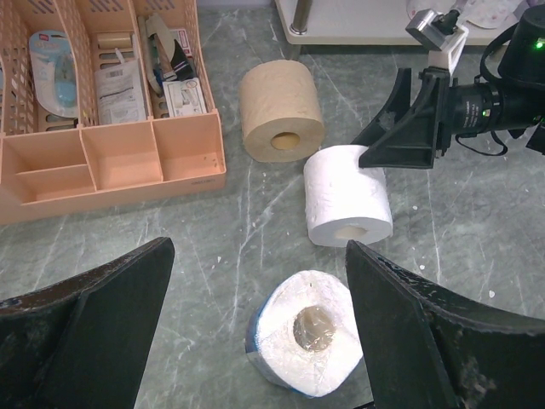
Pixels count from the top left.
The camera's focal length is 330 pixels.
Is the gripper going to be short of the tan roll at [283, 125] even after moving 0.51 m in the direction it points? No.
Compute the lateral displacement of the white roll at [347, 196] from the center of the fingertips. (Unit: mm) Best guess: 85 mm to the right.
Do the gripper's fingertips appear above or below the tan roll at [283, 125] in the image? In the image, the gripper's fingertips are below the tan roll at [283, 125].
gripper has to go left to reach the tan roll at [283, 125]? No.
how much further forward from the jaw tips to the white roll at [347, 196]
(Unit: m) The white roll at [347, 196] is 0.180 m ahead.
